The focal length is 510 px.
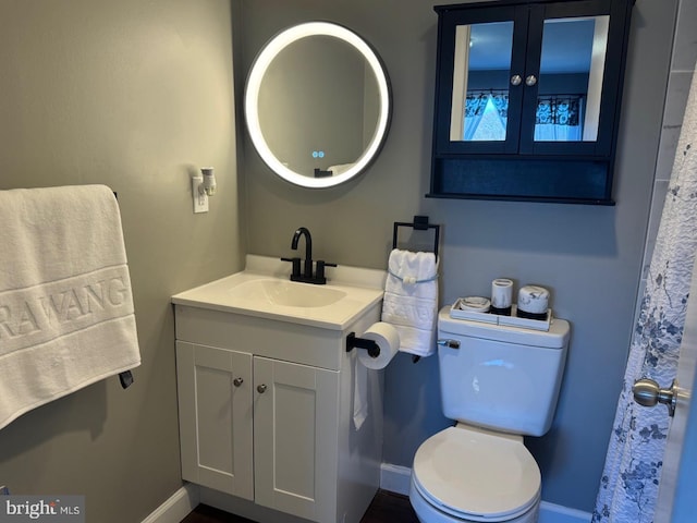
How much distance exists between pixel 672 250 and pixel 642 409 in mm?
400

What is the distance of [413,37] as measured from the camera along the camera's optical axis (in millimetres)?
1823

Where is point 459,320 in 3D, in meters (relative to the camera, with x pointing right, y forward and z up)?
(0.39, 1.79, -0.21)

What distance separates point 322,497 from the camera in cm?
173

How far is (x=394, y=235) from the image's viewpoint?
1952 millimetres

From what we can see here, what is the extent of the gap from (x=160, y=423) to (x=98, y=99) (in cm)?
111

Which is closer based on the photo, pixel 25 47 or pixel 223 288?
pixel 25 47

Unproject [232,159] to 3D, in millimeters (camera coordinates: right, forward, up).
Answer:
(-470, 2064, 412)

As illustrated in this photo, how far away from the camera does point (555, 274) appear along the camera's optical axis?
1.79m

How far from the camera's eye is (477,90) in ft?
5.59

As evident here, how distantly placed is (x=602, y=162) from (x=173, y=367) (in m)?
1.66

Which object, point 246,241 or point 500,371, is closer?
point 500,371

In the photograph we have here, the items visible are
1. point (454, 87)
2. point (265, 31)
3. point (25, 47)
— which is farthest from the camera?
point (265, 31)

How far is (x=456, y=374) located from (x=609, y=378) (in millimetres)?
526

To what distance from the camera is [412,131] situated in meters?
1.89

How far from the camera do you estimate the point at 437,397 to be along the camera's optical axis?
203 cm

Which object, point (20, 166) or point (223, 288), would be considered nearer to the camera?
point (20, 166)

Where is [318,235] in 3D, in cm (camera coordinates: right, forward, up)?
(-12, 210, 11)

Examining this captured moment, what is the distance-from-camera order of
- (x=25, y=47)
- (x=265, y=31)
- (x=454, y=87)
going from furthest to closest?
(x=265, y=31)
(x=454, y=87)
(x=25, y=47)

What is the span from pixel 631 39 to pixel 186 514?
2.29 metres

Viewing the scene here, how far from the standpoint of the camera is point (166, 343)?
5.98 feet

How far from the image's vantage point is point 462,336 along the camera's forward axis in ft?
5.84

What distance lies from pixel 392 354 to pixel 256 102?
1.14 m
